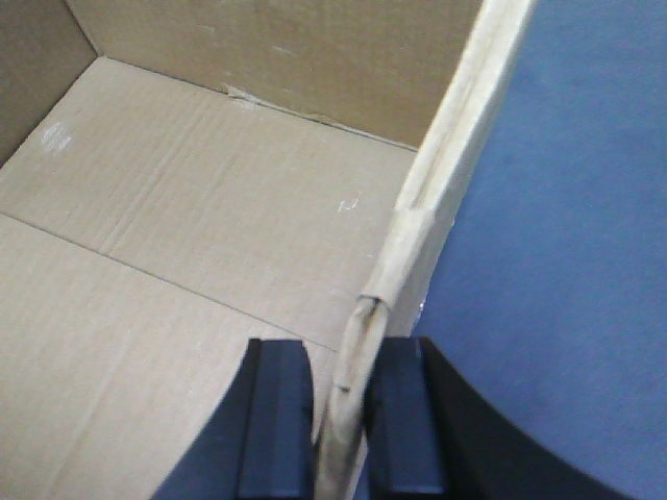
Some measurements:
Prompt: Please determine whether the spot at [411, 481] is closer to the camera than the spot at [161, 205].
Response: yes

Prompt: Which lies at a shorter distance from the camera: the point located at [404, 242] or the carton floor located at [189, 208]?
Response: the point located at [404, 242]

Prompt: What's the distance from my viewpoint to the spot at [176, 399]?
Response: 27.9 cm

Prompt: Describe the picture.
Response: A dark two-fingered gripper straddles the edge of an open, empty-looking cardboard box, with a blue surface to the right.

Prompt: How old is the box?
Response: The photo doesn't show how old it is.

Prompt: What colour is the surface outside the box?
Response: Blue.

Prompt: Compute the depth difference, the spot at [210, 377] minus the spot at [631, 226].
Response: -19.2 cm

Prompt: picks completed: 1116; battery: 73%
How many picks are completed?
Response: 1116 picks.

